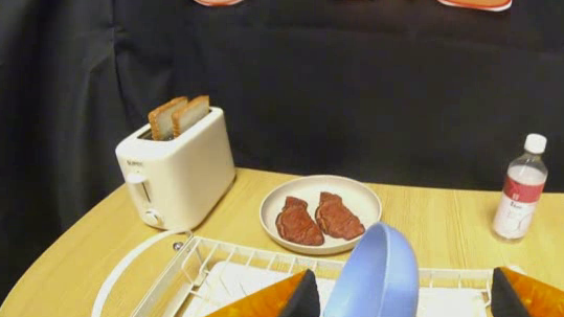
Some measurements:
Is pixel [384, 62] further back in the scene than pixel [239, 258]?
Answer: yep
Please compare pixel [400, 5] and pixel [351, 156] and say which is nearer to the camera. Reply in plain English.
Answer: Closer: pixel [400, 5]
So how far away from us is pixel [406, 204] in this picture? Reply in plain English.
Answer: Looks like 56.5 cm.
Say the depth of pixel [505, 87]. Reply in plain English.
Answer: 51.9 cm, roughly.
Tell me how far into the scene pixel [536, 38] sits, measured from the camera. Reply in plain English.
Answer: Estimated at 44.9 cm.
How far apart are pixel [536, 38] and pixel [384, 62] in real space, point to point? Reply in plain English.
Answer: I get 29.5 cm.
Please determine how far apart pixel [406, 204] and pixel [505, 87] are. Reply in plain English.
Answer: Around 31.6 cm, point to point.
